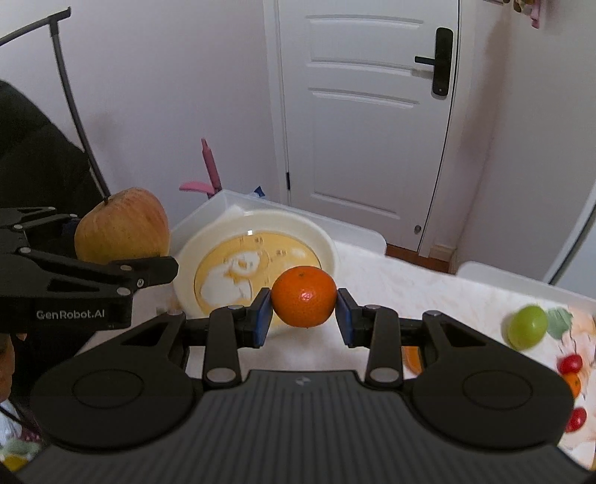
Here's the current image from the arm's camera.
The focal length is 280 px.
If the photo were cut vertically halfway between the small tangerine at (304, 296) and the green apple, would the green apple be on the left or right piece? Right.
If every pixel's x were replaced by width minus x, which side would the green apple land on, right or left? Left.
